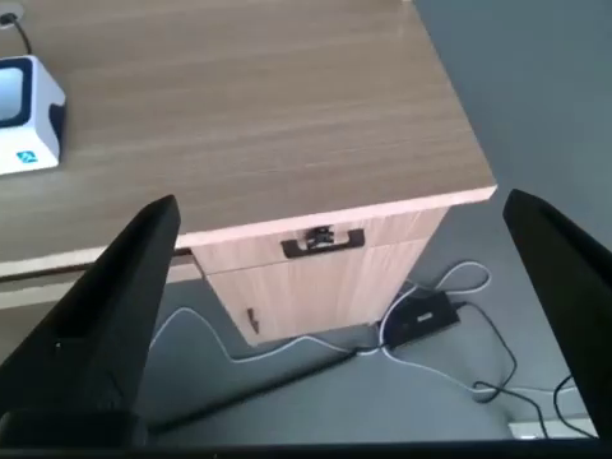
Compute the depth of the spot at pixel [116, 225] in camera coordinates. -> About 402 millimetres
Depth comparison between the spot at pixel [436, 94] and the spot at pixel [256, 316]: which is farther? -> The spot at pixel [256, 316]
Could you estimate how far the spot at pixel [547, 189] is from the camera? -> About 1218 millimetres
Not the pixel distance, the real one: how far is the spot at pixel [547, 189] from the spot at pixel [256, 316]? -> About 978 millimetres
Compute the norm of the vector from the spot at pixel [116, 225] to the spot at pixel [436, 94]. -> About 390 millimetres
